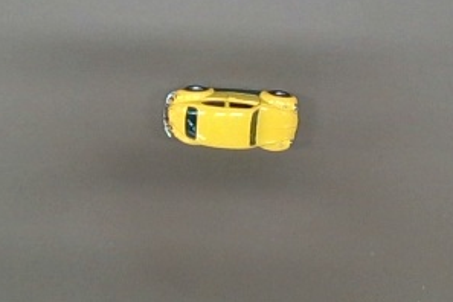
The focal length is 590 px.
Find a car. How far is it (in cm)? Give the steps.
Position in the image: (205, 118)
Edges: (163, 114), (297, 122)
Size in pixels = √((297 - 163)² + (122 - 114)²) = 134 px
Physical size ≈ 10.8 cm
Distance from the camera = focal length · physical size / size in pixels = 590 · 10.8 / 134 = 47.6 cm
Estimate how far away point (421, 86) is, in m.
0.49
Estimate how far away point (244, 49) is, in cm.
48.6
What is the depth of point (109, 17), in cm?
47.9
